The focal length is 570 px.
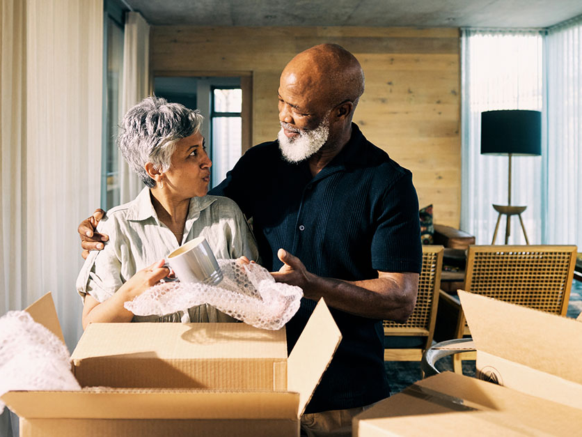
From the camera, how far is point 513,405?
671mm

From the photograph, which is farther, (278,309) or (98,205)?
(98,205)

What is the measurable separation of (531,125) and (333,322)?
5.24 metres

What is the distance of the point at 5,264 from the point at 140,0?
3.44 metres

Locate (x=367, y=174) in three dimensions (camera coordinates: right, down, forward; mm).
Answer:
(178, -103, 1353)

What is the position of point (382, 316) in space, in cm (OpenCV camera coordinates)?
(20, 21, 125)

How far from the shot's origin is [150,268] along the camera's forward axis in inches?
40.0

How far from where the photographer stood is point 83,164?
12.9 ft

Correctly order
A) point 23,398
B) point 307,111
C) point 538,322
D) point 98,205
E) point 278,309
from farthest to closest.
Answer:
point 98,205 → point 307,111 → point 278,309 → point 538,322 → point 23,398

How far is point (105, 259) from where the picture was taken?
3.98 feet

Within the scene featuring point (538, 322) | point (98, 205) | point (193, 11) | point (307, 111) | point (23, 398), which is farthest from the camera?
point (193, 11)

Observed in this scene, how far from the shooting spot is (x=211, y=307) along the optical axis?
1165 mm

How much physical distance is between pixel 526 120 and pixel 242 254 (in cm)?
472

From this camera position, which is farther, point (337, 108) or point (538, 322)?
point (337, 108)

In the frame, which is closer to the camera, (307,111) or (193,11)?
(307,111)

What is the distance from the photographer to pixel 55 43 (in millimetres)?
3225

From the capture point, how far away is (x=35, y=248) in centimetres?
292

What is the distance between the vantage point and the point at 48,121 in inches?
122

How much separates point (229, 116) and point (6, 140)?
6526 mm

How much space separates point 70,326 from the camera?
3.68 meters

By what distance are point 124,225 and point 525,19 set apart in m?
6.00

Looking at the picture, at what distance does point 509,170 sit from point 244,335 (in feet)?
17.1

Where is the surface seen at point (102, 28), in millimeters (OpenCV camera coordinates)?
(-1460, -1472, 4391)
